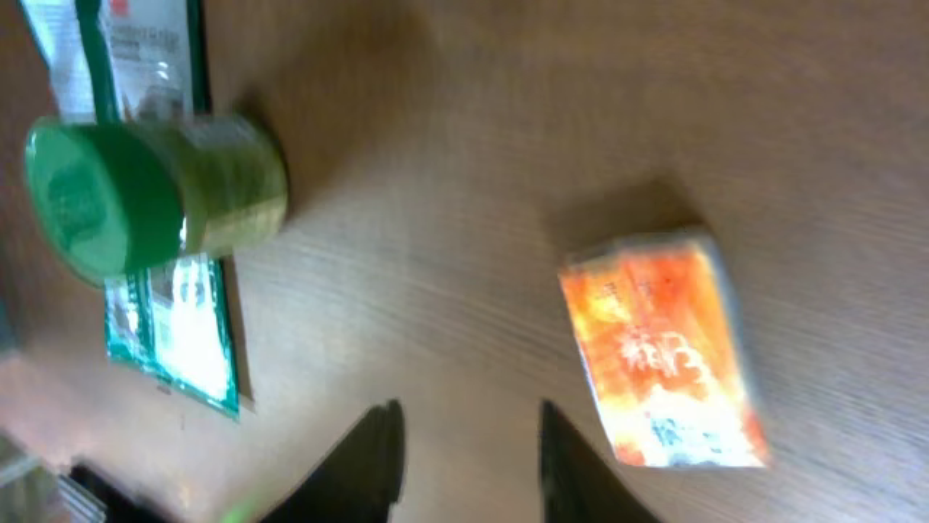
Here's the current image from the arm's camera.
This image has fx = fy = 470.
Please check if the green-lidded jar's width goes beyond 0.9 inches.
Yes.

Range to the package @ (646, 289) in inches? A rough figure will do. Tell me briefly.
The package @ (646, 289) sits about 6 inches away.

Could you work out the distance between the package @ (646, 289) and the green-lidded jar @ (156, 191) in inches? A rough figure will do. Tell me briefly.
My estimate is 7 inches.

